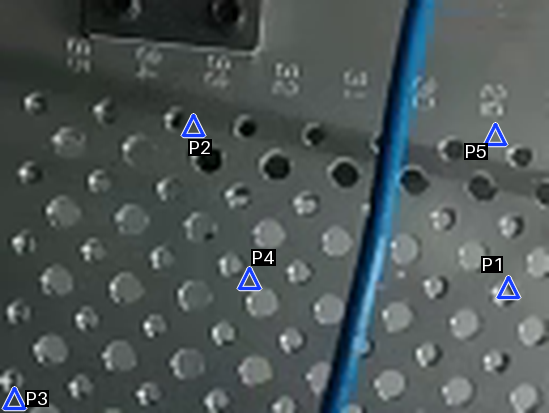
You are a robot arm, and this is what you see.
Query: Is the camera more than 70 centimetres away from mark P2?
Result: No
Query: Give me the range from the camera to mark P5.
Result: 37.3 centimetres
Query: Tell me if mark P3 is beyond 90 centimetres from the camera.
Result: No
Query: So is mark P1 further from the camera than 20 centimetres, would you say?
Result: Yes
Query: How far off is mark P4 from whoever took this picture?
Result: 37.2 centimetres
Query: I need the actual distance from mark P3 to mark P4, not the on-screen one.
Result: 7.6 centimetres
